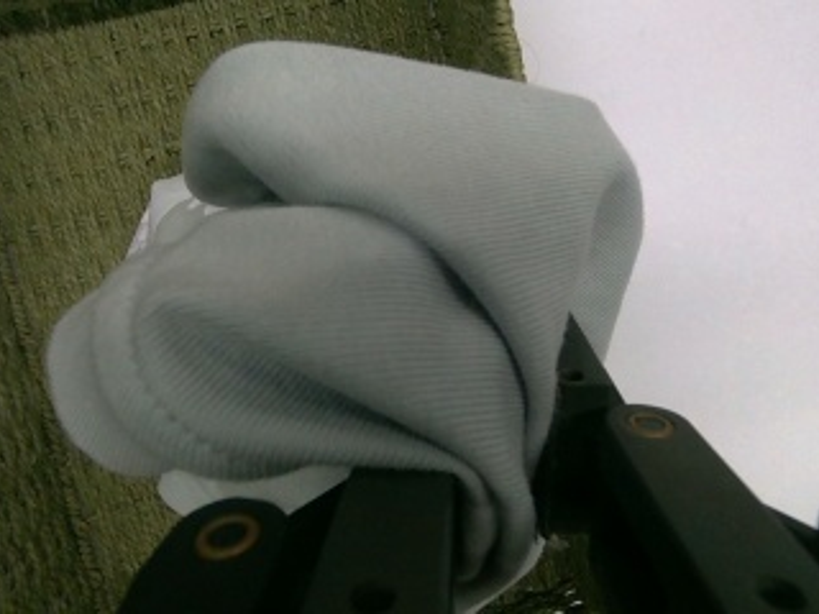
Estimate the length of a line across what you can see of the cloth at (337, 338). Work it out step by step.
Real size: about 6.3 cm
Opposite edges: (278, 487), (446, 69)
Size in the image = sqrt((446 - 278)^2 + (487 - 69)^2) = 450 px
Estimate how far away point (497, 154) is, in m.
0.077
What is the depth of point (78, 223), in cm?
28.3
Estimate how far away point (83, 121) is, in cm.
28.1
